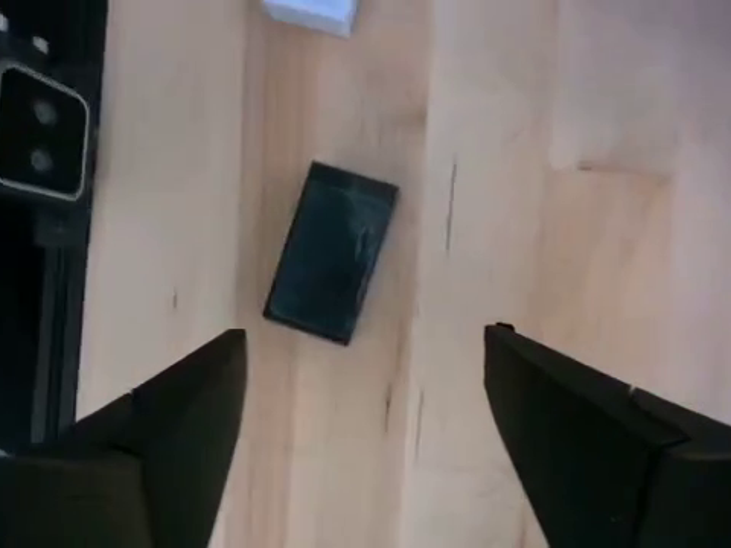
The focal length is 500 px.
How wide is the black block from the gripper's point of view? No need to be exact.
34 mm
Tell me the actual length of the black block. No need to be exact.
60 mm
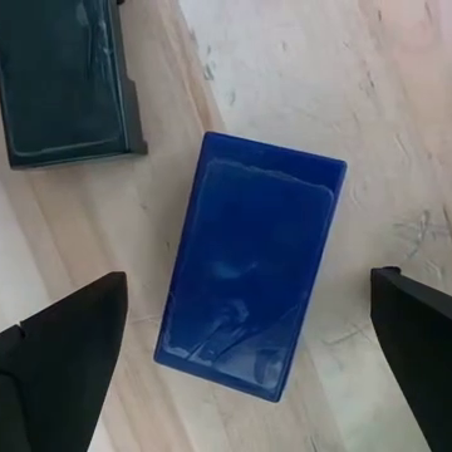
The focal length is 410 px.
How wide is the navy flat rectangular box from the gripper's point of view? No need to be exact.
33 mm
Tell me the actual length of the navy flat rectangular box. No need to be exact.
59 mm
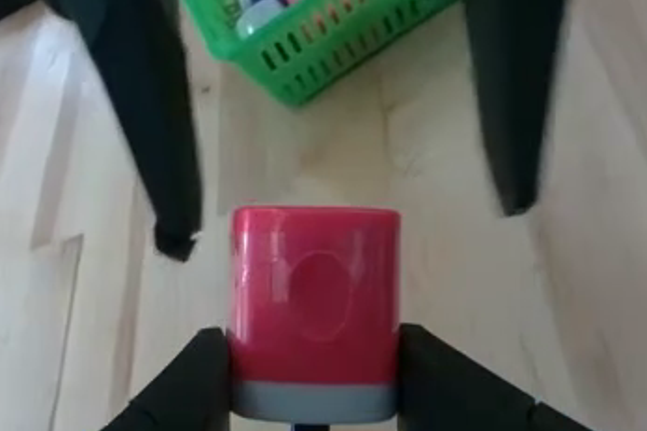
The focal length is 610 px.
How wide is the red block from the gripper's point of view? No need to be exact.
26 mm
